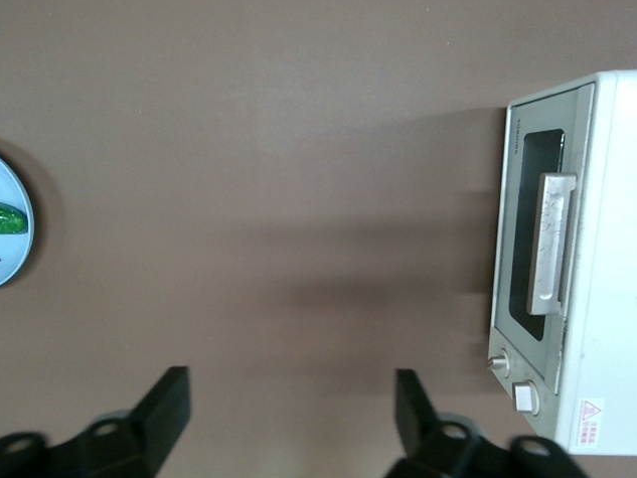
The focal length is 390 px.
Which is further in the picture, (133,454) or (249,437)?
(249,437)

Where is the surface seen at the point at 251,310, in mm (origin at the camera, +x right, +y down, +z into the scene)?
(-101, 107, 581)

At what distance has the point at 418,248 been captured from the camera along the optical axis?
551mm

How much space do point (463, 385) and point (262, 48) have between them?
1.865 feet

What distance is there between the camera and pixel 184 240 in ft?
1.849

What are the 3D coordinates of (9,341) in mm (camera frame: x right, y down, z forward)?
(-485, 161, 609)

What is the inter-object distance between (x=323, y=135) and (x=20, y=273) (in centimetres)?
49.9

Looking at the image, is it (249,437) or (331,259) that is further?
(249,437)

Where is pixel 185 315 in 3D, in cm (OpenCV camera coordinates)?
(-20.1, 11.6, 58.8)

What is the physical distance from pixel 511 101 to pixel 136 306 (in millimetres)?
592

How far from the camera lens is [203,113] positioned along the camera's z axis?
20.73 inches

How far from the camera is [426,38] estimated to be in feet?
1.627

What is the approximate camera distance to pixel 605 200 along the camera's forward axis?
0.325 metres

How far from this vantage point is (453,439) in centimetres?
9.4

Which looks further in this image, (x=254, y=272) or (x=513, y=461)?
(x=254, y=272)

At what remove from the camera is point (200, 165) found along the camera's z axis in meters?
0.541

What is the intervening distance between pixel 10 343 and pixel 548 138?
0.798 m

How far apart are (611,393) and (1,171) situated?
0.784m

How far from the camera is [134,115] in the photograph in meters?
0.531

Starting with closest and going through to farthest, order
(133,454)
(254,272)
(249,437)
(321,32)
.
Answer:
(133,454) → (321,32) → (254,272) → (249,437)

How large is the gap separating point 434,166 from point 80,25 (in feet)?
1.663

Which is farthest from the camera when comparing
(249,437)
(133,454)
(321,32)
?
(249,437)

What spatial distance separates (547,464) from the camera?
8.5cm
